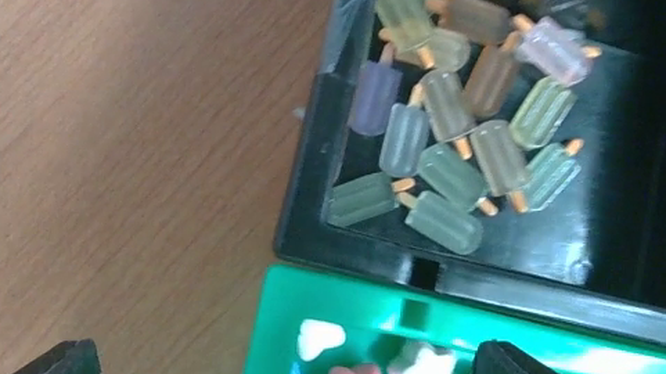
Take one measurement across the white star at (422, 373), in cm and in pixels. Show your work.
True size ≈ 2.3 cm
Opposite edges: (388, 373), (452, 373)
Apparent size = 452 - 388 = 64 px
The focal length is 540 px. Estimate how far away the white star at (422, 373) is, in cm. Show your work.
Distance = focal length × true size / apparent size = 540 × 2.3 / 64 = 19.4 cm
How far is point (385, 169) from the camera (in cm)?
19.8
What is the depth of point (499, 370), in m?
0.084
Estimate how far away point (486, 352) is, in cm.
8.9
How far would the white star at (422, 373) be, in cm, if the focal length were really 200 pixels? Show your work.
Distance = focal length × true size / apparent size = 200 × 2.3 / 64 = 7.2 cm
